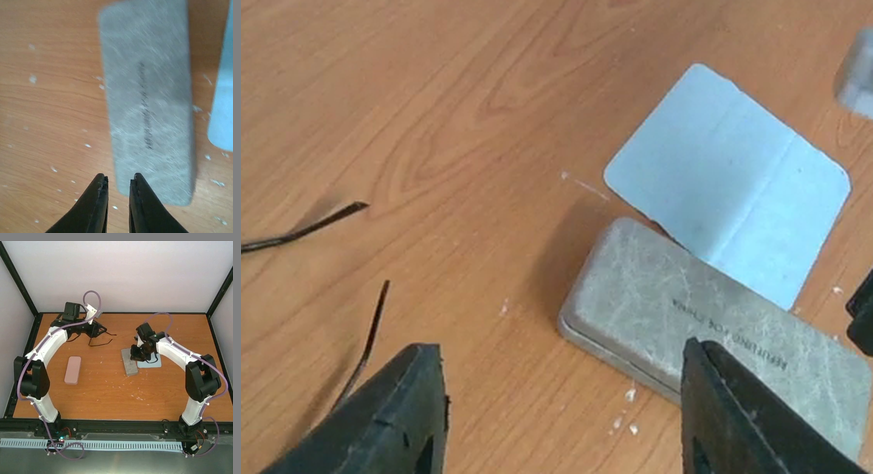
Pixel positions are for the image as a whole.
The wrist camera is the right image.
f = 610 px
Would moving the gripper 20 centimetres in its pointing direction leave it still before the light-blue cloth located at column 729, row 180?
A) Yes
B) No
A) Yes
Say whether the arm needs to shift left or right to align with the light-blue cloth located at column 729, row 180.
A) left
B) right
B) right
